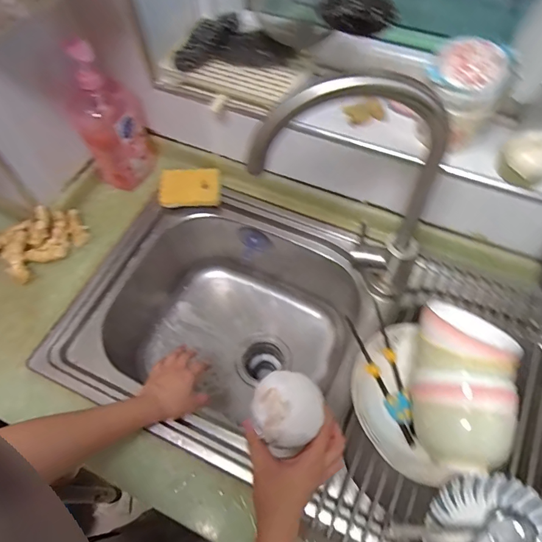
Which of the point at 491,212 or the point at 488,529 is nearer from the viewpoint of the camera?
the point at 488,529

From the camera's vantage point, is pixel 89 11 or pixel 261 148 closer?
pixel 261 148

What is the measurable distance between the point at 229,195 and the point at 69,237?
0.30 meters

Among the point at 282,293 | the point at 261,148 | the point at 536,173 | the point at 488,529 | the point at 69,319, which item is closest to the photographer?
the point at 261,148

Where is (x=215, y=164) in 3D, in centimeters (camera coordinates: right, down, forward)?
(-10.7, -20.4, 83.1)

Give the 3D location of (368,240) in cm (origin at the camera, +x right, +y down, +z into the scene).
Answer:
(15.1, -4.7, 66.8)

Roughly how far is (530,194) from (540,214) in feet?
0.11

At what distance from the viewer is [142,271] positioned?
2.765 ft

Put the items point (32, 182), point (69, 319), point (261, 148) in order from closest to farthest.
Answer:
point (261, 148) < point (69, 319) < point (32, 182)

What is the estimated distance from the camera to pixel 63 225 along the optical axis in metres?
0.76

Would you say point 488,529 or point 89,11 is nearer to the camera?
point 488,529

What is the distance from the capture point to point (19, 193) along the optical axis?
82.8cm

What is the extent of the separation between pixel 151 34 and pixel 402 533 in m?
1.01

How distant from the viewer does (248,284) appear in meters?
0.96

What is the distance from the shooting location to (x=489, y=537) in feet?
1.64

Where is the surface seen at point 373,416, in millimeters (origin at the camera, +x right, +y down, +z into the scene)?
(130, 185, 552)

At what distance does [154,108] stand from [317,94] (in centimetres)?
48.0

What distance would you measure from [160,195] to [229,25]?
0.32 metres

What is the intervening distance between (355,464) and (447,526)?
0.12 meters

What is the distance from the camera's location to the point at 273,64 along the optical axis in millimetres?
702

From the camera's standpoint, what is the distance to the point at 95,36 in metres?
0.61

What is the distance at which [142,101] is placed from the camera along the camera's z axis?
2.469 feet

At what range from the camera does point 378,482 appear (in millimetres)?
558
